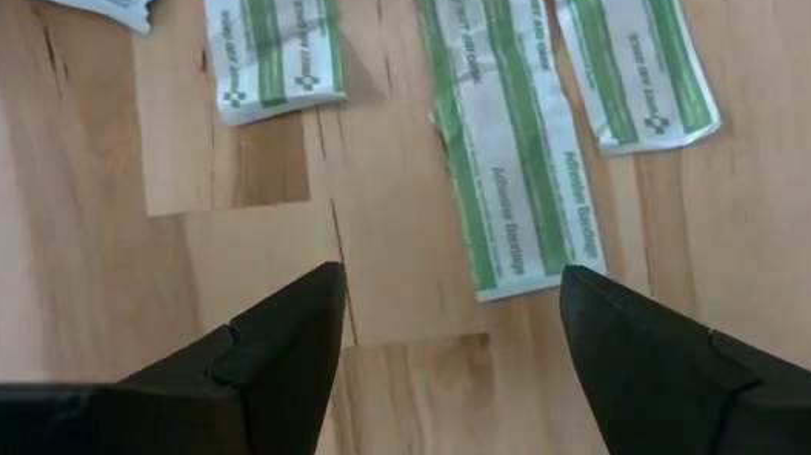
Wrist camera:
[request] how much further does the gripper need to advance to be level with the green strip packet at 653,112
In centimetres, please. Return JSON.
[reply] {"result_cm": 3.7}
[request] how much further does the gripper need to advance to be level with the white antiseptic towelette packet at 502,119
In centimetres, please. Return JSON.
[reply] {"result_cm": 3.5}
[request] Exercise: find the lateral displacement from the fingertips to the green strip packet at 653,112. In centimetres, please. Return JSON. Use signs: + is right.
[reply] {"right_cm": 5.3}
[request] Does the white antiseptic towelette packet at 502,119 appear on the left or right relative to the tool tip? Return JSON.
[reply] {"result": "right"}
